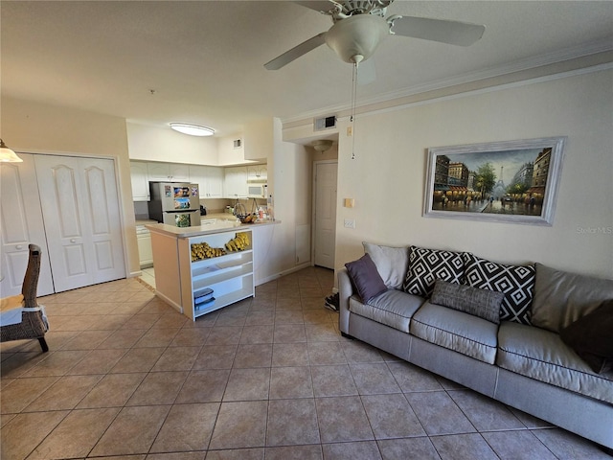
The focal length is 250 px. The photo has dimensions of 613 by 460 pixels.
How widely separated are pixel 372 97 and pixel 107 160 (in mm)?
4014

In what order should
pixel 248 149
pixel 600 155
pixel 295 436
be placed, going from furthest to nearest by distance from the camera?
pixel 248 149, pixel 600 155, pixel 295 436

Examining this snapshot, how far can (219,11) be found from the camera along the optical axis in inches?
62.1

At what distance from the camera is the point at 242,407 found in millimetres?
1759

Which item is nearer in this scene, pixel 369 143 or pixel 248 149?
pixel 369 143

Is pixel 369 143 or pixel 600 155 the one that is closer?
pixel 600 155

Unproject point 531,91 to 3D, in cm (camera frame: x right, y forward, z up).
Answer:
(194, 213, 120)

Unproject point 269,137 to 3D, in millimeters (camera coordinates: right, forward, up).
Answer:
(-590, 3943, 1479)

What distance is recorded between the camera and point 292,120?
3832mm

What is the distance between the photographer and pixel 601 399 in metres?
1.44

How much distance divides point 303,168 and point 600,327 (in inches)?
154

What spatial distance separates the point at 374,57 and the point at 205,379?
121 inches

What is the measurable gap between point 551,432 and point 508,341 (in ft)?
1.87

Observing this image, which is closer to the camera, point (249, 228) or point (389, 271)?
point (389, 271)

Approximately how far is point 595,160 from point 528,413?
6.47ft

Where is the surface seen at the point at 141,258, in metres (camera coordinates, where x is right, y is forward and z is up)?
(-3.14, 4.68, -0.54)

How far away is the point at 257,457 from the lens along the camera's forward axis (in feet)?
4.72

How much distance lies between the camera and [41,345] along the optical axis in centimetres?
230

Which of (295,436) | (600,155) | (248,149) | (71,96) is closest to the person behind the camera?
(295,436)

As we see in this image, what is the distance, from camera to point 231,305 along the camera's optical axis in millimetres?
3287

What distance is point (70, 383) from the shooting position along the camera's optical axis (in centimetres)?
195

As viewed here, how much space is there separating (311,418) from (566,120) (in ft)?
9.98

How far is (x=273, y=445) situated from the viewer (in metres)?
1.51
